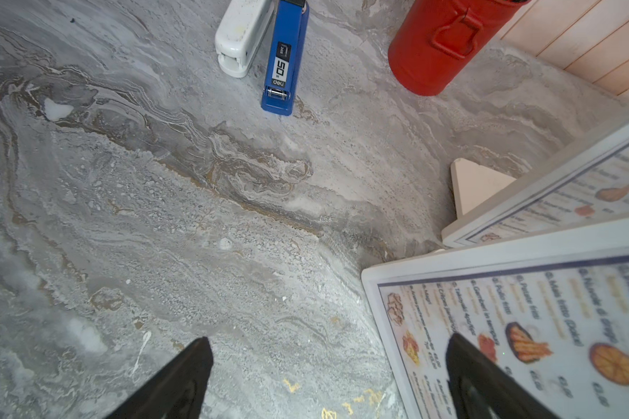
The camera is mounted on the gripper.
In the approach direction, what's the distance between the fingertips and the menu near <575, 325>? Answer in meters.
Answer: 0.014m
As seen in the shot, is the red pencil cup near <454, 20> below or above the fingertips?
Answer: above
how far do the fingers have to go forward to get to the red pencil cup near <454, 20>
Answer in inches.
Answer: 8.3in
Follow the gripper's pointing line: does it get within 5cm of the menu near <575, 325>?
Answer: no
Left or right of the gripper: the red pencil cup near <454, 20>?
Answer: right
